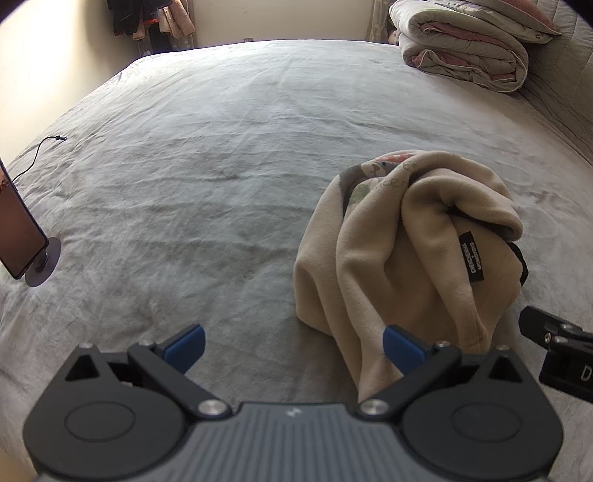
Are the camera and the wrinkled grey velvety bed cover at (208, 178) separated by more than 81 cm? Write 1 for yes and 0 for no.
0
Please estimate how far the soft beige fleece garment at (404, 260) lies from the wrinkled grey velvety bed cover at (208, 178).
Around 27.5 cm
closer to camera: point (269, 24) or the soft beige fleece garment at (404, 260)?
The soft beige fleece garment at (404, 260)
distance from point (526, 327) to point (274, 239)?
Around 23.5 cm
